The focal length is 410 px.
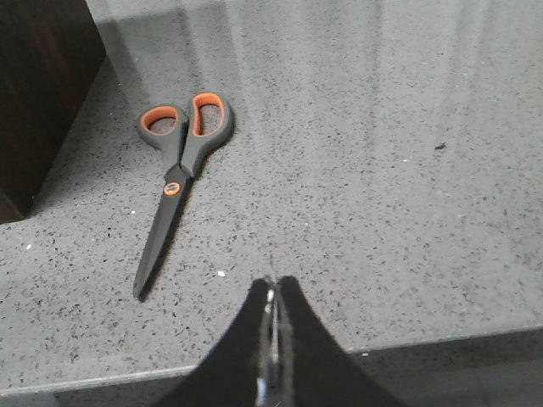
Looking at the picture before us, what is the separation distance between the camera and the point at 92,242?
10.50 inches

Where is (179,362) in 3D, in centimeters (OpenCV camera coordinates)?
(-4.6, 8.1, 20.2)

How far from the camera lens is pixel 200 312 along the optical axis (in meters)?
0.220

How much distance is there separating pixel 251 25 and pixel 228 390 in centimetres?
47.9

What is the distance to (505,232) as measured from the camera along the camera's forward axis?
9.16 inches

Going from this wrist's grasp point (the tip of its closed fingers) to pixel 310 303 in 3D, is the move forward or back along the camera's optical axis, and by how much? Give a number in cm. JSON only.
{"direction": "forward", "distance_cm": 9.8}

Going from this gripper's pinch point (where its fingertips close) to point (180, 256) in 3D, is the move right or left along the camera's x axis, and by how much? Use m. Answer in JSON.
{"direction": "left", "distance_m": 0.057}

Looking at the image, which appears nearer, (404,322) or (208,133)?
(404,322)

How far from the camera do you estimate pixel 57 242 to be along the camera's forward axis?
0.887ft

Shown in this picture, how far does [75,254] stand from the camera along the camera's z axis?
26.1 centimetres

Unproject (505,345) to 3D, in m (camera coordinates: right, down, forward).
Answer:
(0.110, 0.072, 0.199)

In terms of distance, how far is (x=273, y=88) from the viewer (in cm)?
37.8

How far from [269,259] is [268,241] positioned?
0.014 metres

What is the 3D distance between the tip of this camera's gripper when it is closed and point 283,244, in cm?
12.9

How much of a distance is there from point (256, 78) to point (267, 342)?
13.46 inches

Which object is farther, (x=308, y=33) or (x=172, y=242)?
(x=308, y=33)

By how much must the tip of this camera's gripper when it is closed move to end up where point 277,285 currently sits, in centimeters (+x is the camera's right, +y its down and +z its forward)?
(0.0, -0.8, -0.9)

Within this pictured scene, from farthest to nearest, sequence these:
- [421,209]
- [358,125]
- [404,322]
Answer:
[358,125] → [421,209] → [404,322]

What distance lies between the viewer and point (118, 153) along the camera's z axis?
333 millimetres

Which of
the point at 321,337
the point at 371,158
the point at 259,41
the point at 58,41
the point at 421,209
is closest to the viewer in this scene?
the point at 321,337

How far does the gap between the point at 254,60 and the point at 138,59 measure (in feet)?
0.436

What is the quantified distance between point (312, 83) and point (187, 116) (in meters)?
0.117

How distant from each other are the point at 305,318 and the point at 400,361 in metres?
0.136

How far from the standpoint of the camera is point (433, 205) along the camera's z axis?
25.3 cm

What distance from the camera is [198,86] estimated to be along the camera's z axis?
1.298ft

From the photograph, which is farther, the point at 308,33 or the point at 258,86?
the point at 308,33

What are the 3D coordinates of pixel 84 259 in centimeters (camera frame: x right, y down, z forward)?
(-11.7, 4.0, 25.7)
